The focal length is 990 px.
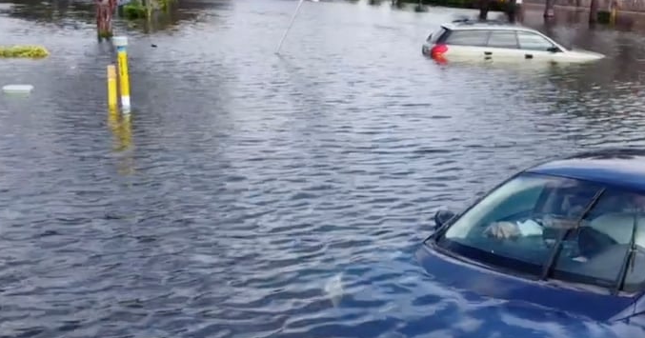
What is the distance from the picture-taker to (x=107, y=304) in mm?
7267

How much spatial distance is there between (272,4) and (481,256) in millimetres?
64989

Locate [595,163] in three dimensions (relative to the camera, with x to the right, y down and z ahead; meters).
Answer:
(1.98, -0.04, 7.04)

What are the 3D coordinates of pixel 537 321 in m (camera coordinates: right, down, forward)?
(1.30, 0.92, 5.90)

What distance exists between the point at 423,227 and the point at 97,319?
3481 millimetres

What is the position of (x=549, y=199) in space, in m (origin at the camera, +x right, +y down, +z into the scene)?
(1.57, 0.21, 6.75)

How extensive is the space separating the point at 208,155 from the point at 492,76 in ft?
36.3

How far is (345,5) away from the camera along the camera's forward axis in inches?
2898

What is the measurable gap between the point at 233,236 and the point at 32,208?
7.57 ft

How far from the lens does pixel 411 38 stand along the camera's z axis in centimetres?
3610

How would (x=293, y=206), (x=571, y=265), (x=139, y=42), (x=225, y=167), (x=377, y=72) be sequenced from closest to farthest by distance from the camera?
(x=571, y=265) → (x=293, y=206) → (x=225, y=167) → (x=377, y=72) → (x=139, y=42)

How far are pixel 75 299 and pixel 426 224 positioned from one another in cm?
351

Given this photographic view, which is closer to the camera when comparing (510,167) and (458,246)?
(458,246)

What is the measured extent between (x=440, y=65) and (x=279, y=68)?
4128mm

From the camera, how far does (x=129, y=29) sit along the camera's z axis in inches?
1462

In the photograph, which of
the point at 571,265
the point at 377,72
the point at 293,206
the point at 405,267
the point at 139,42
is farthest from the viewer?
the point at 139,42

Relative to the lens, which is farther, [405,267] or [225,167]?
[225,167]

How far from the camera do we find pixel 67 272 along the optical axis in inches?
315

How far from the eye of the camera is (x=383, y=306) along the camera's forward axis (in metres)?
6.89

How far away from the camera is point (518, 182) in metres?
7.11

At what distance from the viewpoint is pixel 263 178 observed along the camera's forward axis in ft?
37.6

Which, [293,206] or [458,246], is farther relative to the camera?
[293,206]

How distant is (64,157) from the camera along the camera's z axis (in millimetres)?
12549
